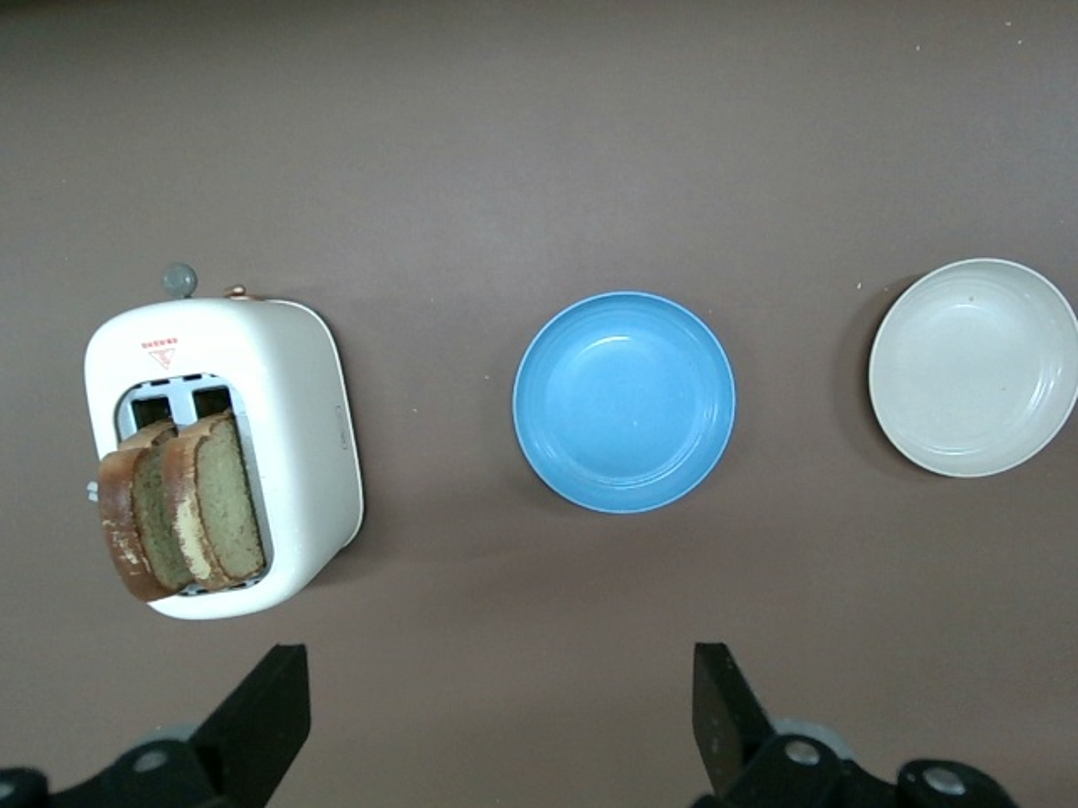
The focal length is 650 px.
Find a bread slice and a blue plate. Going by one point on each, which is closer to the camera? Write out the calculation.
Bread slice: pixel (208, 495), depth ≈ 39.4 cm
Blue plate: pixel (624, 394), depth ≈ 59.8 cm
Depths: 39.4 < 59.8
Closer to the camera: bread slice
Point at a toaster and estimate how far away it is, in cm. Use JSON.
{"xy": [192, 357], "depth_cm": 43.2}
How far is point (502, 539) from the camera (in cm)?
61.9
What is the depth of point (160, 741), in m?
0.109
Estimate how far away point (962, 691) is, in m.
0.646
